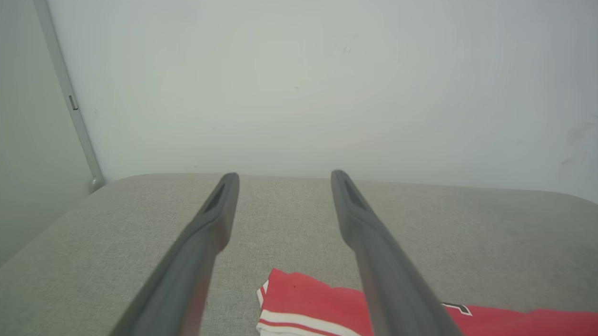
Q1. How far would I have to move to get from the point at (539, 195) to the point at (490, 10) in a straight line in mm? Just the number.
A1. 427

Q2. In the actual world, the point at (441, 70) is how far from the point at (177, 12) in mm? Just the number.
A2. 617

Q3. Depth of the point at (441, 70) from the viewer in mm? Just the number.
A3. 553

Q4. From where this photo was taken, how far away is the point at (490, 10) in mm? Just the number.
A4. 495

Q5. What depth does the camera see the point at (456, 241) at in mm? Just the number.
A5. 341

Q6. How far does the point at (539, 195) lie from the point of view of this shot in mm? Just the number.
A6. 503

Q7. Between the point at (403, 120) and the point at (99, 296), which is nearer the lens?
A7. point at (99, 296)

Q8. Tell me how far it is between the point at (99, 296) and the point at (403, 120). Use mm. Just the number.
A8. 660

